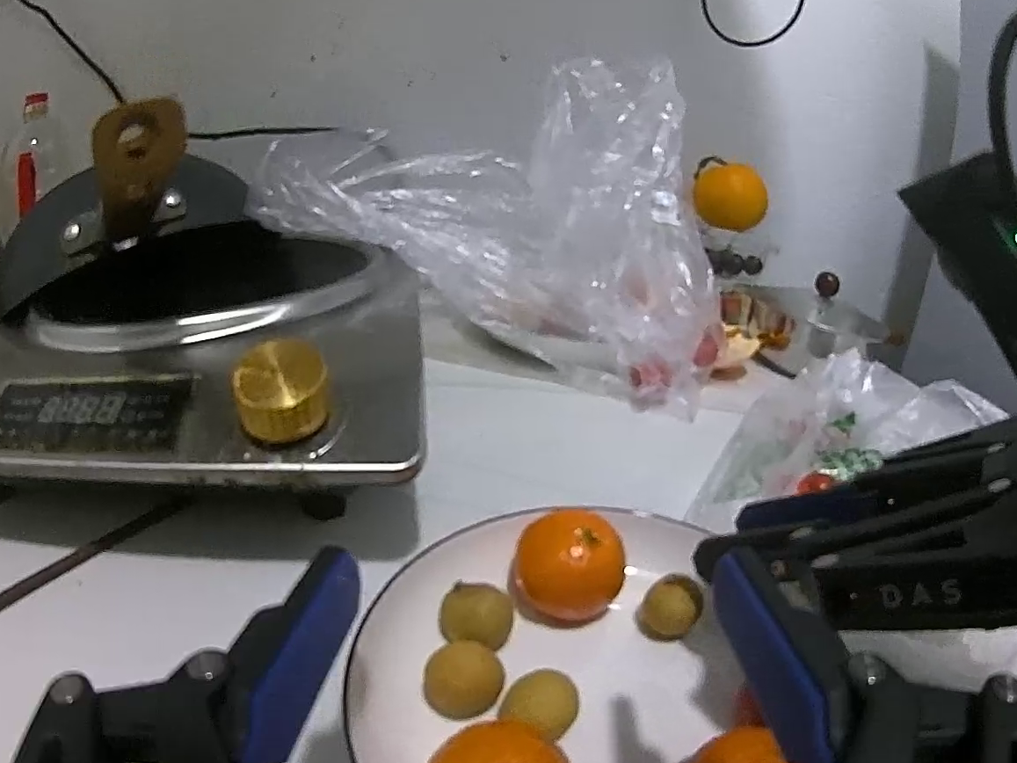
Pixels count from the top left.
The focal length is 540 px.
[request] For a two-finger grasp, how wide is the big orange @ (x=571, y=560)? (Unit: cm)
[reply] approximately 4.0 cm
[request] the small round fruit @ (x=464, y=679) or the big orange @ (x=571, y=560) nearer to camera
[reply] the small round fruit
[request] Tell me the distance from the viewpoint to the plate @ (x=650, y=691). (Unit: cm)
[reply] approximately 17.5 cm
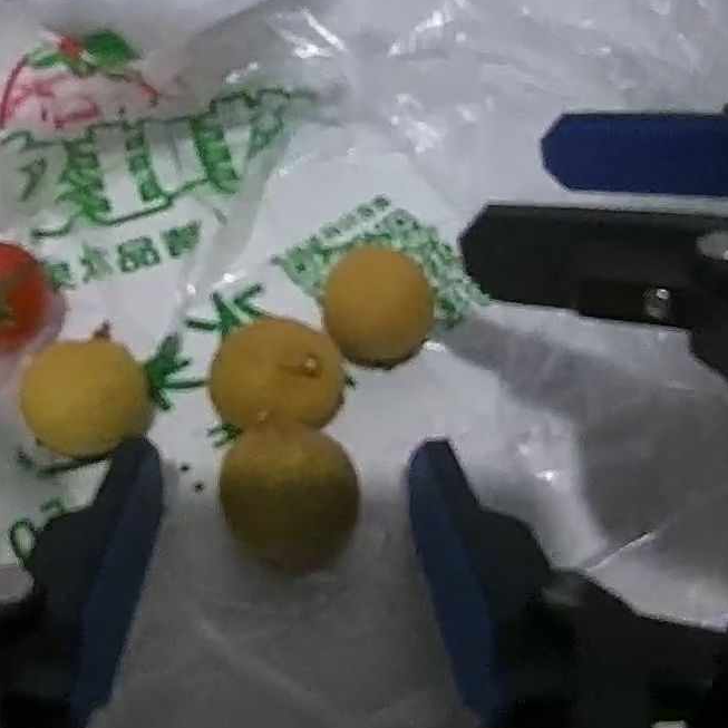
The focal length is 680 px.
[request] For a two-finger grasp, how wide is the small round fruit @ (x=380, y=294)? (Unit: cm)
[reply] approximately 2.4 cm
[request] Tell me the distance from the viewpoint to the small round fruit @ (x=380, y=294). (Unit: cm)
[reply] approximately 14.2 cm
